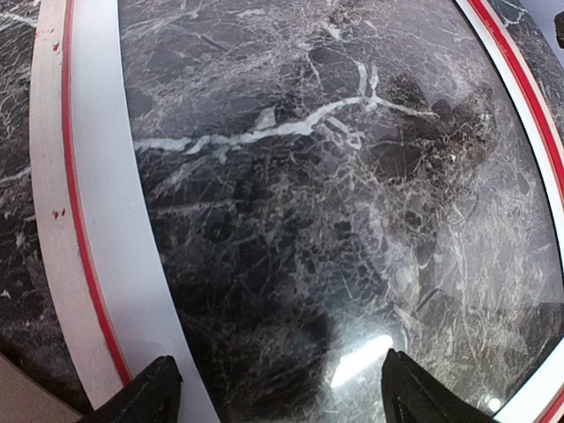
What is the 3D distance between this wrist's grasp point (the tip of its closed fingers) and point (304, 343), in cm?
2.5

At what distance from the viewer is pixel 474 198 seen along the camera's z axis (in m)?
0.150

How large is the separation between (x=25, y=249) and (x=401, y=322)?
17.0cm

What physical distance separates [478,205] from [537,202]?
8.1 centimetres

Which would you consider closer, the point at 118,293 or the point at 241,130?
the point at 118,293

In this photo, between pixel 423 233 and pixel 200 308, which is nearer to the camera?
pixel 200 308

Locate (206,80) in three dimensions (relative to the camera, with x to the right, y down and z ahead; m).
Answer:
(-0.031, -0.060, 0.126)

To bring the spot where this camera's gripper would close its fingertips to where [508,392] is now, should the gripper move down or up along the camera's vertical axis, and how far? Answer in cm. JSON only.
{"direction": "down", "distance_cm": 6.8}

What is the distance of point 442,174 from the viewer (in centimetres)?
14.7

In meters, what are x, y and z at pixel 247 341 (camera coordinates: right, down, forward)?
(-0.011, 0.050, 0.111)

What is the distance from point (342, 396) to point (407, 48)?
19.8cm

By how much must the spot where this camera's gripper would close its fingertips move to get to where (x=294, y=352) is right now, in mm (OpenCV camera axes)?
(6, 3, 22)

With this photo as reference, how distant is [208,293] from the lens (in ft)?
0.365

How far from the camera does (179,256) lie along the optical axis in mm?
111

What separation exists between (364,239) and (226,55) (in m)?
0.107

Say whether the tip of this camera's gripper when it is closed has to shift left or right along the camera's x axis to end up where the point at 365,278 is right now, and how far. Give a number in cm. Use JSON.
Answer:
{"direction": "right", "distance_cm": 3.7}

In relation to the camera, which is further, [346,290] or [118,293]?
[346,290]

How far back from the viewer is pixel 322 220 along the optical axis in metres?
0.126

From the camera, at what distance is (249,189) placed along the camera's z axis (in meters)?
0.122

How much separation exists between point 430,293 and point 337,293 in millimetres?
52

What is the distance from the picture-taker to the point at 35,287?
0.095m

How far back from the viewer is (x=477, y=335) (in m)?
0.136

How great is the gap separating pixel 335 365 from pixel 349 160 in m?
0.091

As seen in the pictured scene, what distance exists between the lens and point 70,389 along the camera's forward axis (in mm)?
90

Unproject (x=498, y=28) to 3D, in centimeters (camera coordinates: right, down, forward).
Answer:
(19.3, -15.9, 17.7)
